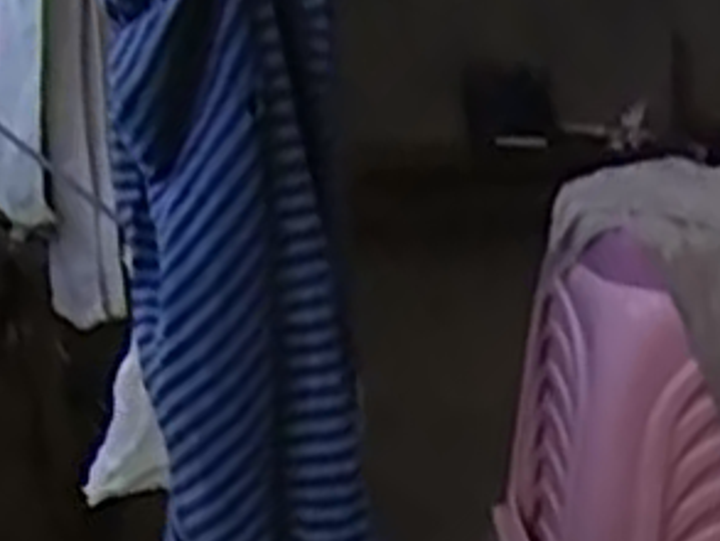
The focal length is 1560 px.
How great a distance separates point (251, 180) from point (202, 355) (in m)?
0.066

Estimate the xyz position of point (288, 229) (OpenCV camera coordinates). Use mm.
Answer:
(-26, -15, 568)

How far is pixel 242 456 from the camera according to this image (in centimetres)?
57.8

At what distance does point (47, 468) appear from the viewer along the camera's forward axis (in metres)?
1.697

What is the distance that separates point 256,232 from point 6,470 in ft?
3.896

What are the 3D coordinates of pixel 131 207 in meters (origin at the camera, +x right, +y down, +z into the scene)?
(-0.090, -0.025, 0.612)

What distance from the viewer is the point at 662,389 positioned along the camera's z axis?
4.618ft

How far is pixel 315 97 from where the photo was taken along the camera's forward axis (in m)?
0.578

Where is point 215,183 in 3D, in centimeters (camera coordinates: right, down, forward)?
(-5.2, -3.1, 55.8)

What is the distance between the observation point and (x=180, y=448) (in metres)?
0.574

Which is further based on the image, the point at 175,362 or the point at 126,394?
the point at 126,394

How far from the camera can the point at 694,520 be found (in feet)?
4.642

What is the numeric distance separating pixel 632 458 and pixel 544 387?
17.0cm

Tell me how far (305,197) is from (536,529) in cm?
108.7

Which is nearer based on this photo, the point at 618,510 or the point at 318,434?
the point at 318,434

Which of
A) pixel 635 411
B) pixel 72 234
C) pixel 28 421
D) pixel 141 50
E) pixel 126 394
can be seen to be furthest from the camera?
pixel 28 421

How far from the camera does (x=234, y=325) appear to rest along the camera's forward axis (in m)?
0.566

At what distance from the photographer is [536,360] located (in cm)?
160.3

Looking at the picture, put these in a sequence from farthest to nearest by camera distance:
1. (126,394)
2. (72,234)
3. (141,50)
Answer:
(72,234) → (126,394) → (141,50)

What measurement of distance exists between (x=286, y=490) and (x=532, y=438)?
1.128 metres

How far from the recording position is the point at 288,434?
1.905 feet

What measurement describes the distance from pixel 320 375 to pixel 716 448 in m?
0.898

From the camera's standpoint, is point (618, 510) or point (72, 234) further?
point (618, 510)
